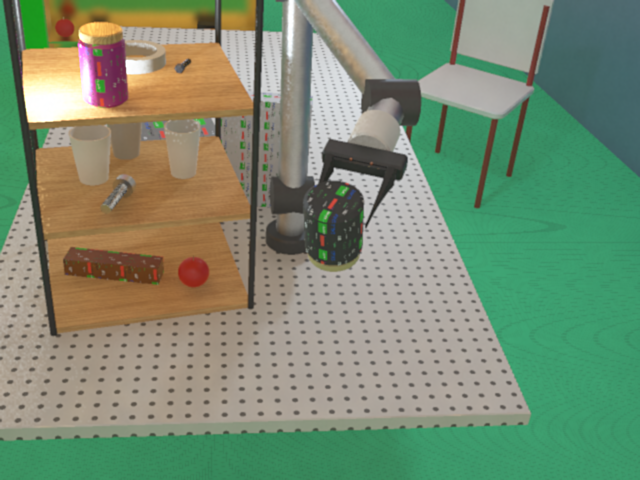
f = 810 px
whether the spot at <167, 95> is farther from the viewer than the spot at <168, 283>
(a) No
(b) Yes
a
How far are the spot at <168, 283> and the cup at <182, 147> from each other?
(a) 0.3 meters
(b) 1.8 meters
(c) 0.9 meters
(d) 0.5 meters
a
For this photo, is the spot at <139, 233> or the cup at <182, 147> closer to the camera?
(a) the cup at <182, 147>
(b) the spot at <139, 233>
a
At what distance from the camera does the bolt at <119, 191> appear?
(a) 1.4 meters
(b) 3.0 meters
a
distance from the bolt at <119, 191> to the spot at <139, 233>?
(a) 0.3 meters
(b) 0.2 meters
a
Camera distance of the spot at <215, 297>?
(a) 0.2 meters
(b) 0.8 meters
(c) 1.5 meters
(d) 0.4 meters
c
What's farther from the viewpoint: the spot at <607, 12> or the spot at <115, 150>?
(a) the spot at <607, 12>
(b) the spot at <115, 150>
a
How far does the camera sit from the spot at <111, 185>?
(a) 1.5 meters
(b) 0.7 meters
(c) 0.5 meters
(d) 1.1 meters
a
